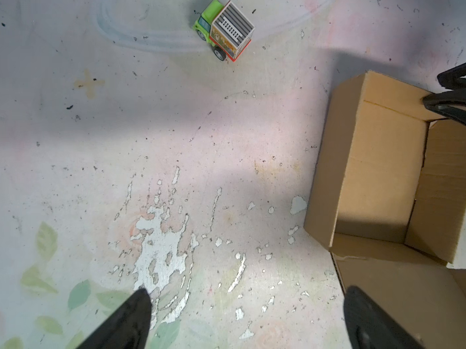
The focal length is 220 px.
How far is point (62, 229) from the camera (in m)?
0.20
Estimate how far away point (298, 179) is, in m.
0.25
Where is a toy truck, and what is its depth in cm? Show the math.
Position in the image: (222, 27)
Opposite edges: (205, 9), (243, 49)
Size in pixels = sqrt((243 - 205)^2 + (49 - 9)^2) = 55 px
Actual size ≈ 4.6 cm
Depth = focal length * actual size / size in pixels = 220 * 4.6 / 55 = 18.4 cm
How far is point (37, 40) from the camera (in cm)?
19.2
